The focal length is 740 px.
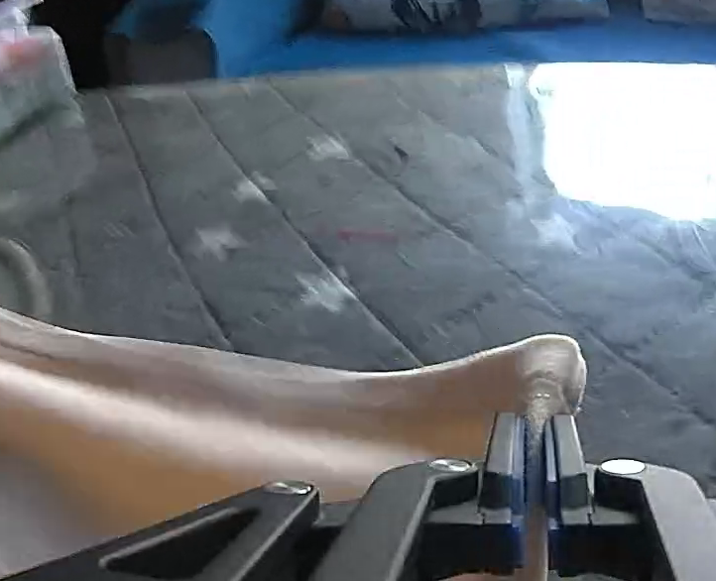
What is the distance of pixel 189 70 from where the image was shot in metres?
1.280

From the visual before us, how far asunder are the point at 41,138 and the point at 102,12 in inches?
92.93

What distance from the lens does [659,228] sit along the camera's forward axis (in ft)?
0.970

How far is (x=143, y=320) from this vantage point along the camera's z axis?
0.311 m

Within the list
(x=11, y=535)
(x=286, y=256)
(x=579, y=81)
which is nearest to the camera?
(x=11, y=535)

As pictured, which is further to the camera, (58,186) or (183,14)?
(183,14)

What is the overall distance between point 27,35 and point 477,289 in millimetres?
443

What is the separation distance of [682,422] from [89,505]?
18.6cm

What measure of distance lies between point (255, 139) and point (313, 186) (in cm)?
7.7

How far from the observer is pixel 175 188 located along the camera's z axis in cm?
39.9

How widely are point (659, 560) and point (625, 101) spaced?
372mm

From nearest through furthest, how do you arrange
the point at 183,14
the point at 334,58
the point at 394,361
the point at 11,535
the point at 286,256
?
the point at 11,535, the point at 394,361, the point at 286,256, the point at 183,14, the point at 334,58

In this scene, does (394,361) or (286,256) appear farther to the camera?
(286,256)

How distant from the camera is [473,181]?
349mm

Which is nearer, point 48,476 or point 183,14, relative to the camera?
point 48,476

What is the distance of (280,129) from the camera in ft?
1.420

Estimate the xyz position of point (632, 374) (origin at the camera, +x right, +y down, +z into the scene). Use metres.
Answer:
(0.092, 0.029, 0.235)

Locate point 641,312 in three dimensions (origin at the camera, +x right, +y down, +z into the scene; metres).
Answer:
(0.104, 0.009, 0.257)

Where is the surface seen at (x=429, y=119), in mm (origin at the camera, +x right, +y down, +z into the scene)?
(39, -97, 410)

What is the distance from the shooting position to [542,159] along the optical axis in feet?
1.169

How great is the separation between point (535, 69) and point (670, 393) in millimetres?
280

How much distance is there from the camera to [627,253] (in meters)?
0.287

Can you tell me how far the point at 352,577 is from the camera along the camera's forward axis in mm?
71
